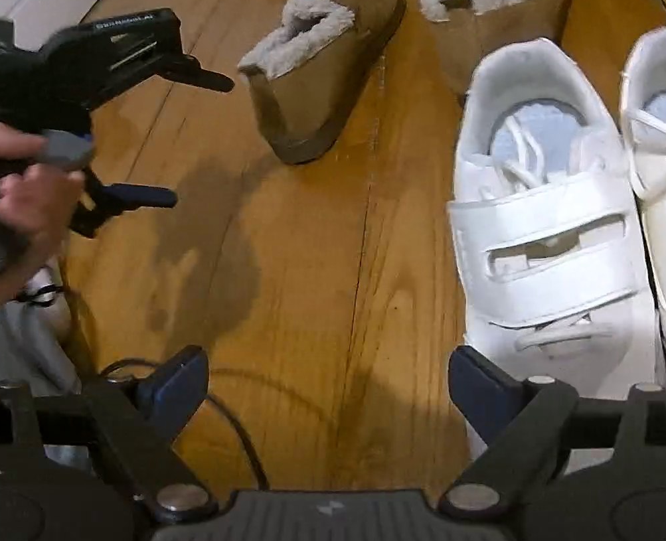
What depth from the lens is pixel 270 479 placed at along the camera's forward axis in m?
0.310

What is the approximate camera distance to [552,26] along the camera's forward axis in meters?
0.306

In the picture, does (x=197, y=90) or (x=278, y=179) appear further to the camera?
(x=197, y=90)

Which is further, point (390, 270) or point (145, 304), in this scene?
point (145, 304)

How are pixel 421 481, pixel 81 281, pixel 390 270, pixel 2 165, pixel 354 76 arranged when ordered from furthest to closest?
pixel 81 281, pixel 354 76, pixel 390 270, pixel 421 481, pixel 2 165

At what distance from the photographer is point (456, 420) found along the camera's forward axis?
0.274 meters

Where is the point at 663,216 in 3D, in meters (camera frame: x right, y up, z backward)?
(0.144, 0.021, -0.181)

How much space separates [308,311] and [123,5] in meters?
1.262

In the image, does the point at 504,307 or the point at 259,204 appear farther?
the point at 259,204

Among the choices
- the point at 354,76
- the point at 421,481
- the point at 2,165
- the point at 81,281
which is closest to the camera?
the point at 2,165

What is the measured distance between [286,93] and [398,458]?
0.283 m

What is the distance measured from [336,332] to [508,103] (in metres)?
0.189

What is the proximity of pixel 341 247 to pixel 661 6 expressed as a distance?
0.365m

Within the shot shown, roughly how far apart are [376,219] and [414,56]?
188mm

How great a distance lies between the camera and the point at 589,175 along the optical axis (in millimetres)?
196

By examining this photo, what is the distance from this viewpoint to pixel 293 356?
0.351 meters

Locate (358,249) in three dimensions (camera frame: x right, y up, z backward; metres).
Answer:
(0.019, 0.016, -0.367)

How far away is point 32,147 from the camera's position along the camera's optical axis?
0.666ft

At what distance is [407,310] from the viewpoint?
324 mm

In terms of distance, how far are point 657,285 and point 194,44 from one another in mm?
748

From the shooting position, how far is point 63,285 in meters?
0.556

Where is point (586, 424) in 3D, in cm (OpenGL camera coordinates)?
(4.7, -3.0, -8.2)

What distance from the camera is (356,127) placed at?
0.433 meters
